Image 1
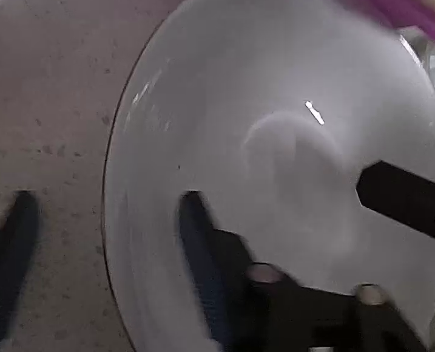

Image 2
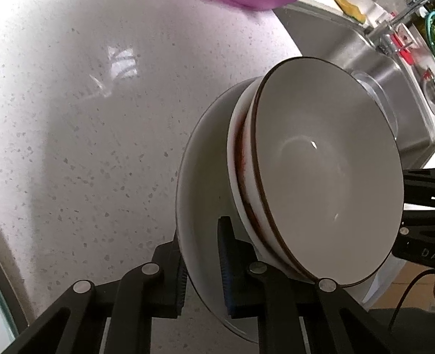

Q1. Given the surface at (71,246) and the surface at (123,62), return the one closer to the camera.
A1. surface at (71,246)

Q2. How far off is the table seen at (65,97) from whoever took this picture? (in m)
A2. 0.144

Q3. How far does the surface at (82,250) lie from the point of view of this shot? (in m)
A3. 0.139

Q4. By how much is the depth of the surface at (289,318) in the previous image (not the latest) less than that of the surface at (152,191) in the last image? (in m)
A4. 0.092

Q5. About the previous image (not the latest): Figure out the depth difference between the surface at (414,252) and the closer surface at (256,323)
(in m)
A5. 0.088

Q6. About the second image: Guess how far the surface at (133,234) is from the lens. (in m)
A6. 0.154

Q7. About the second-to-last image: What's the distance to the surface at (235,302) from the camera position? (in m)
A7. 0.077

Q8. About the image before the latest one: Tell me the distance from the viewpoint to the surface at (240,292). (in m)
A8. 0.079

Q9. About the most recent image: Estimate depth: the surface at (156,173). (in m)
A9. 0.164

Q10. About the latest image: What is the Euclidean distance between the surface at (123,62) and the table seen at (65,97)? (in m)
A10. 0.057

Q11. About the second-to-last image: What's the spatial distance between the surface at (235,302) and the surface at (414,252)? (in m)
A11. 0.126

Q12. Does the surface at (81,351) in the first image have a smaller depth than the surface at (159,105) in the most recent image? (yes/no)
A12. Yes

